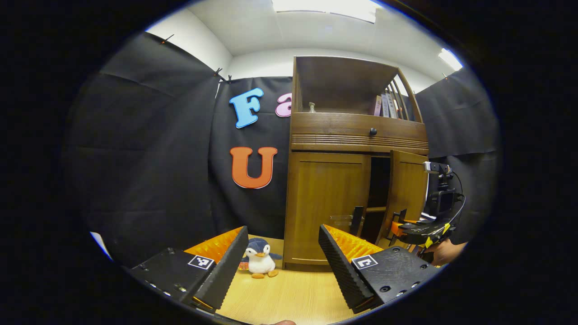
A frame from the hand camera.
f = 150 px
what's the real distance the plush penguin at column 260, row 257 to the spot at pixel column 319, row 107
No need to be exact. Reply in plain English.
Answer:
The actual distance between the plush penguin at column 260, row 257 and the spot at pixel column 319, row 107 is close to 931 millimetres.
Looking at this photo, what's the depth of the plush penguin at column 260, row 257? No need to be exact. Reply in plain English.
Answer:
The distance between the lens and the plush penguin at column 260, row 257 is 406 millimetres.
The spot at pixel column 186, row 75 or the spot at pixel column 296, row 193: which one is farther away from the camera? Reply in plain English.
Answer:
When the spot at pixel column 186, row 75 and the spot at pixel column 296, row 193 are compared by camera distance, the farther is the spot at pixel column 186, row 75.
Which is closer to the camera if you compare the spot at pixel column 307, row 66 and the spot at pixel column 318, row 113? Reply in plain English.
Answer:
Comparing the spot at pixel column 307, row 66 with the spot at pixel column 318, row 113, the nearer to the camera is the spot at pixel column 318, row 113.
